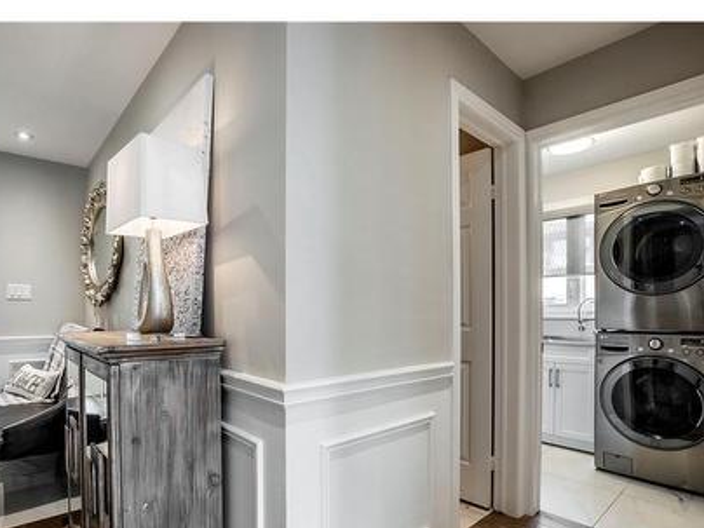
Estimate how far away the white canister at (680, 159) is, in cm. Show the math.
Endpoints: (682, 141), (682, 176)
Real size ≈ 20.5 cm
Apparent size = 176 − 141 = 35 px
Focal length ≈ 390 px
Distance = focal length × real size ÷ apparent size = 390 × 20.5 ÷ 35 = 228.4 cm
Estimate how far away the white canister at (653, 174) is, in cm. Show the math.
Endpoints: (638, 176), (668, 171)
Real size ≈ 19.4 cm
Apparent size = √((668 − 638)² + (176 − 171)²) = 30 px
Distance = focal length × real size ÷ apparent size = 390 × 19.4 ÷ 30 = 252.2 cm
